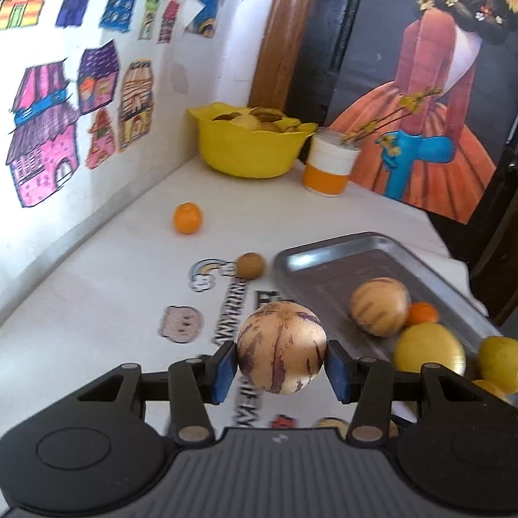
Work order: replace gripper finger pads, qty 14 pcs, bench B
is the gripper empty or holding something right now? It's holding a round, cream-coloured fruit with dark streaks.
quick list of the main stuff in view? gripper, fruit, metal tray, yellow bowl, cup, wall drawings, painting
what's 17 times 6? 102
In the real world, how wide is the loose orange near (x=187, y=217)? ~1.3 in
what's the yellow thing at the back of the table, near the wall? It's a yellow bowl with some items in it.
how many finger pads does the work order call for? 14 pcs
